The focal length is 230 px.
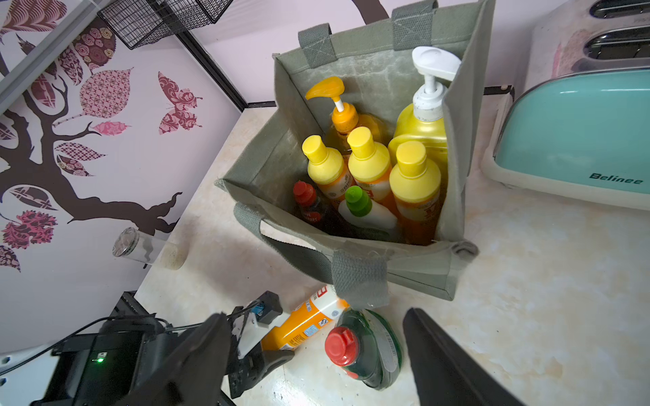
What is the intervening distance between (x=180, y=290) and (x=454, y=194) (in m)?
0.69

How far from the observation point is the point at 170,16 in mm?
664

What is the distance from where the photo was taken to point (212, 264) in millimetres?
608

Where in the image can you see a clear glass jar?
[147, 248]

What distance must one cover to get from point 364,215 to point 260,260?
34.1cm

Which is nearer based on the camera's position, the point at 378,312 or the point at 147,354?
the point at 147,354

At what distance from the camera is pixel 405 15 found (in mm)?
229

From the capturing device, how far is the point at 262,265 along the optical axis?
0.54 metres

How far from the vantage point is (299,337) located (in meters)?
0.38

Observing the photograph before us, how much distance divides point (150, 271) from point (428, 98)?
85.0 centimetres

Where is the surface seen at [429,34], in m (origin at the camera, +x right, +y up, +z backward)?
(0.113, 0.152, -0.229)

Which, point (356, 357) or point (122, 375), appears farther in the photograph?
point (122, 375)

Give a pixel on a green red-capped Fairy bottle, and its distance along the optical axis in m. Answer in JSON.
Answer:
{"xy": [366, 347], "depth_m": 0.241}

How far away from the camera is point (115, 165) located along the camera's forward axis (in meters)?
0.65

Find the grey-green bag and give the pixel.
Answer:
(415, 271)

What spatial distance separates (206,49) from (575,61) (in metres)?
0.90

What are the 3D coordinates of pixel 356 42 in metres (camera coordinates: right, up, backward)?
(0.048, 0.168, -0.269)

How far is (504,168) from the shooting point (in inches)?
14.62

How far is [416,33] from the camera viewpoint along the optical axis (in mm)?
235

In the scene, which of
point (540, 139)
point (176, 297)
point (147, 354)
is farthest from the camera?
point (176, 297)

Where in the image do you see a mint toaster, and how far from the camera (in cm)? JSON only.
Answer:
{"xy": [576, 140], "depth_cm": 27.7}
